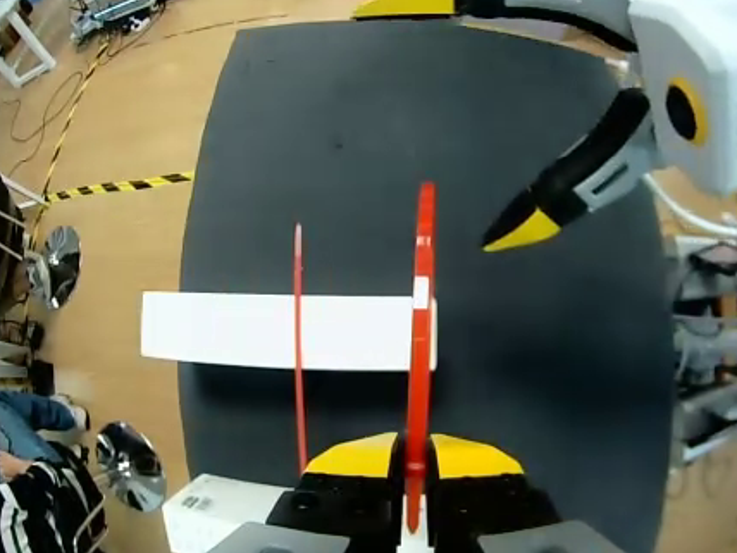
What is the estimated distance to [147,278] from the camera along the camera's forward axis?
1210mm

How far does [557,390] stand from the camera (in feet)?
1.289

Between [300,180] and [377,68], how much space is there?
212 millimetres

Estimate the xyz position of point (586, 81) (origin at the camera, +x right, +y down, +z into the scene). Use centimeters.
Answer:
(36.4, -34.4, 48.4)

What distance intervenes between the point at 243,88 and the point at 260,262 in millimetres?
274

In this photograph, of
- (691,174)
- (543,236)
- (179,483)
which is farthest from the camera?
(179,483)

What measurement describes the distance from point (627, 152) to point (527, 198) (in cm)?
6.5

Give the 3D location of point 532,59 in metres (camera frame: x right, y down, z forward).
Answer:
(0.263, -0.370, 0.489)

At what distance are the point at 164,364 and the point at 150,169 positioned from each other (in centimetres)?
78.1

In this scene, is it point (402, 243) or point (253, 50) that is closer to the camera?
point (402, 243)

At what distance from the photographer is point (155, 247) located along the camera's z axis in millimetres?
1229

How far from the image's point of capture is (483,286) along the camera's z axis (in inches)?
16.45

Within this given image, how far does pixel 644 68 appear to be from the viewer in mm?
101

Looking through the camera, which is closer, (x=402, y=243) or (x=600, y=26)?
(x=600, y=26)

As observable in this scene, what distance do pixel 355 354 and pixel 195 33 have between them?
1.967 m

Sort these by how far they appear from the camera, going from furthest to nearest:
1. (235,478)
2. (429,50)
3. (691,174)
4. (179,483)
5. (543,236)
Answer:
(179,483), (429,50), (235,478), (543,236), (691,174)

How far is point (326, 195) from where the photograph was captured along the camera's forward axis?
0.439 m

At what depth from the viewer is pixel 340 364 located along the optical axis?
29.7cm

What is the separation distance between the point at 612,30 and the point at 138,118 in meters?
1.834

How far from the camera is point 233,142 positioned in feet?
1.493

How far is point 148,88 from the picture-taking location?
1.374 metres

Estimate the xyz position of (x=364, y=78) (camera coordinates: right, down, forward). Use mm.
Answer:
(-14, -286, 474)

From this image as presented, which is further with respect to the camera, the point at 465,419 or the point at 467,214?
the point at 467,214
